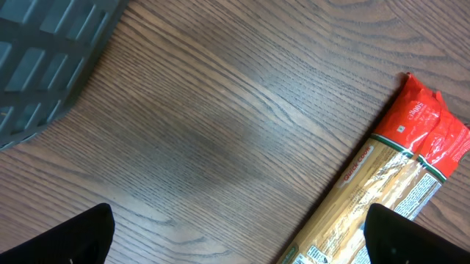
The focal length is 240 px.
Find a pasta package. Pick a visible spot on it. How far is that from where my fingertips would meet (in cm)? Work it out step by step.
Where the fingertips would meet: pixel (233, 217), depth ≈ 9.5 cm
Pasta package: pixel (400, 168), depth ≈ 21.9 cm
Forward = object depth - fingertip depth = 21.9 - 9.5 = 12.4 cm
Right of the fingertips ≈ 15.3 cm
Down from the fingertips ≈ -0.1 cm
Distance = √(forward² + right² + down²) = √(12.4² + 15.3² + (-0.1)²) = 19.7 cm
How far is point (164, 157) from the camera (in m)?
0.233
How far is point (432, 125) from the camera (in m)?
0.217
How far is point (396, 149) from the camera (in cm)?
21.8
